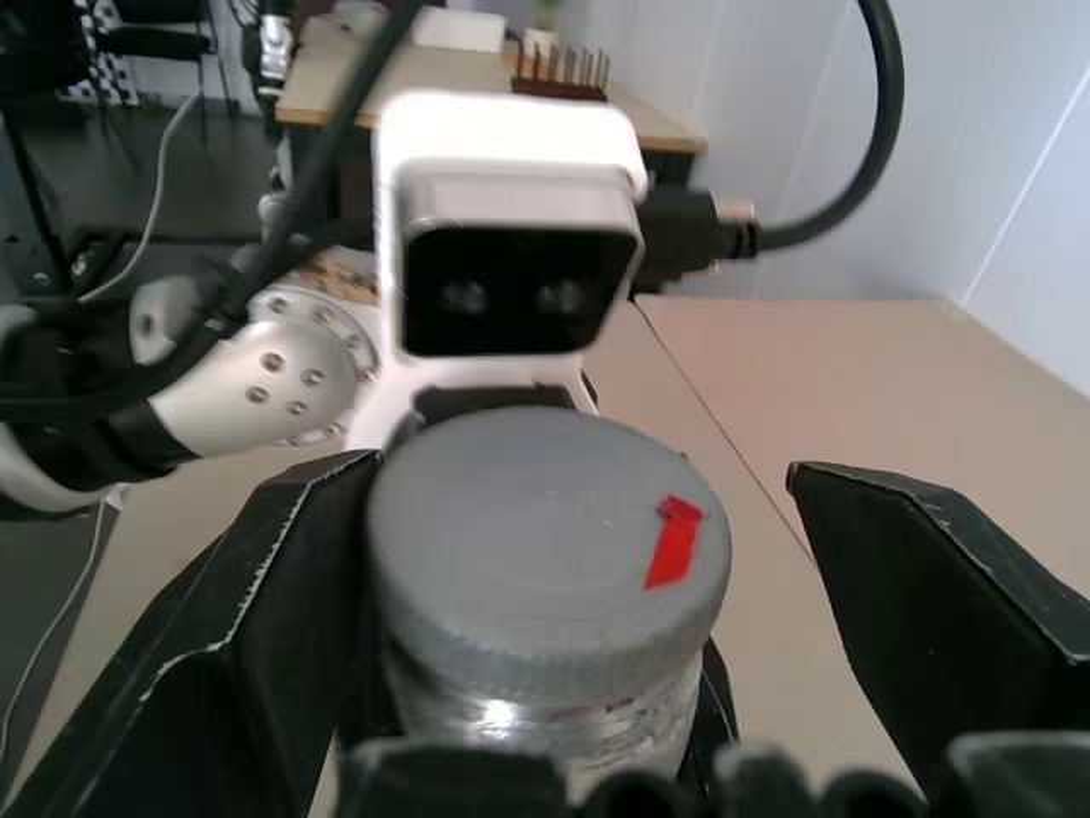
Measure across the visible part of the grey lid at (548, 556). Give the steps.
Real size ≈ 4.3 cm
Edge pixels: (373, 556), (729, 556)
Size in pixels = 729 - 373 = 356 px
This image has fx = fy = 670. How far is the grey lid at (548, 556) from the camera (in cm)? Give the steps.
Distance = focal length · real size / size in pixels = 670 · 4.3 / 356 = 8.1 cm
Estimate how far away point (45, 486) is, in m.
0.211
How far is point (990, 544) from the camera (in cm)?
6.7
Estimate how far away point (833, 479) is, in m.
0.088
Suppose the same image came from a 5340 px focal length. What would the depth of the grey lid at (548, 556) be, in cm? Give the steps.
Distance = focal length · real size / size in pixels = 5340 · 4.3 / 356 = 64.5 cm
